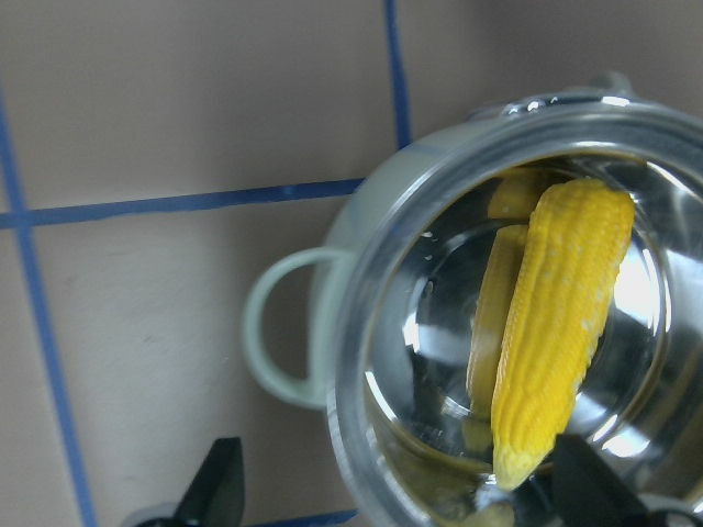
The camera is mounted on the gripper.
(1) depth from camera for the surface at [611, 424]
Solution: 32.2 centimetres.
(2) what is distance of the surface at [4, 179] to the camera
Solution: 31.9 centimetres.
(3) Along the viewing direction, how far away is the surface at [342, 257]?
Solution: 23.8 centimetres.
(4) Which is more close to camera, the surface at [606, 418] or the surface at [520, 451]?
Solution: The surface at [520, 451].
